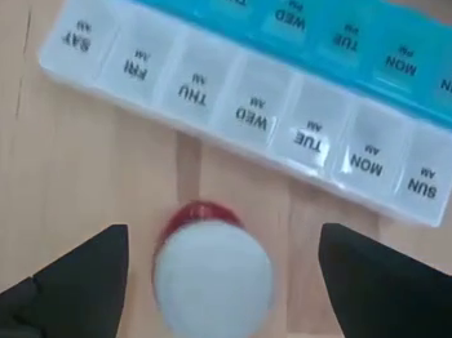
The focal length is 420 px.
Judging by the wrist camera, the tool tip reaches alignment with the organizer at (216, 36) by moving up.
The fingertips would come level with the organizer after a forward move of 3.7 inches.
